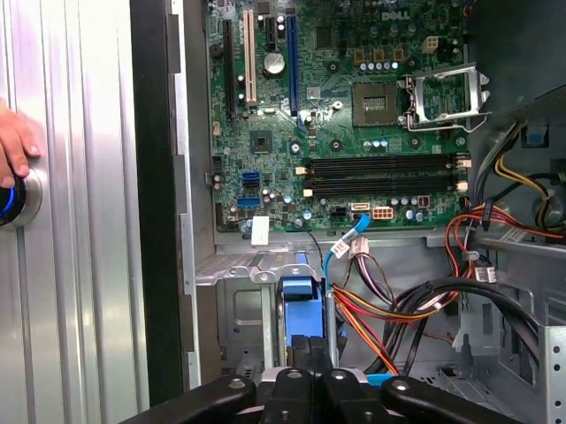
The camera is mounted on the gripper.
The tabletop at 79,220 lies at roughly 36.3 cm from the camera.
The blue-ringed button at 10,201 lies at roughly 33.9 cm from the camera.
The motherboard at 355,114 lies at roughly 33.1 cm from the camera.
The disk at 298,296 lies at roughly 20.1 cm from the camera.
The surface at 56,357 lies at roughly 36.7 cm from the camera.
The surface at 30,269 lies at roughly 36.6 cm from the camera.
